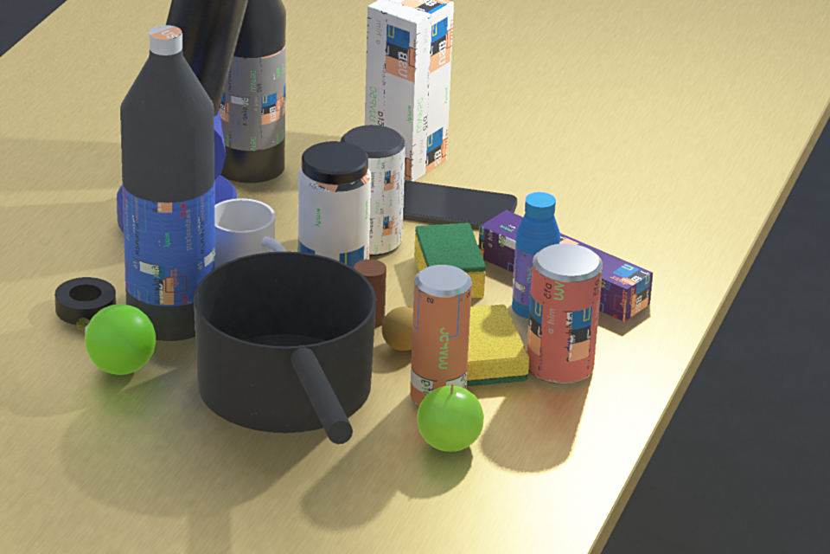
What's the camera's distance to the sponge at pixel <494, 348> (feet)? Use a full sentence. The sponge at pixel <494, 348> sits 8.2 feet from the camera.
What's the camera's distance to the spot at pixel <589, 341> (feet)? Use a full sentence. The spot at pixel <589, 341> sits 8.1 feet from the camera.
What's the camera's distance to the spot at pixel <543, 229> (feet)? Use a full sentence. The spot at pixel <543, 229> sits 8.3 feet from the camera.
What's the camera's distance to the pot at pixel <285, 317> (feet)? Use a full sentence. The pot at pixel <285, 317> sits 8.3 feet from the camera.
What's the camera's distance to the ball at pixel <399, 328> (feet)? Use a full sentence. The ball at pixel <399, 328> sits 8.2 feet from the camera.
